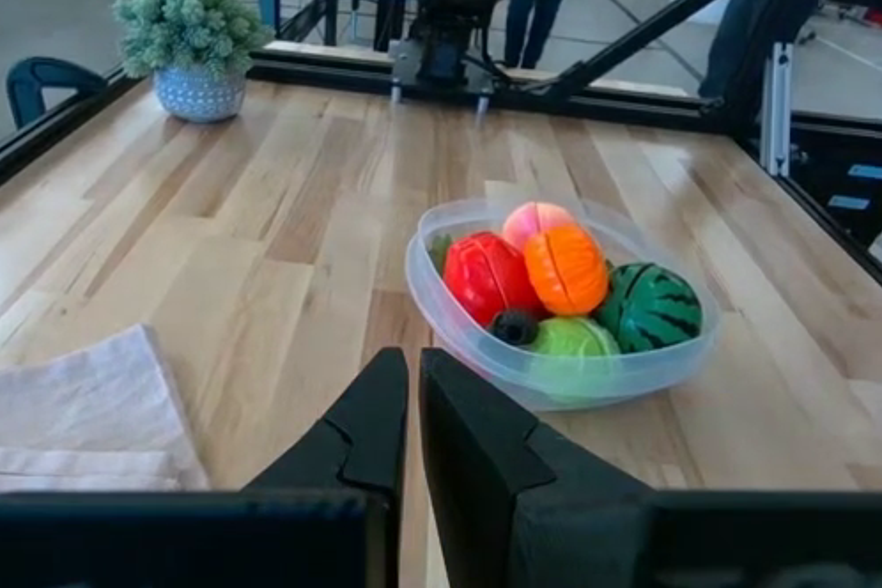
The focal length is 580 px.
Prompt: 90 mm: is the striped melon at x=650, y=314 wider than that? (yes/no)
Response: No

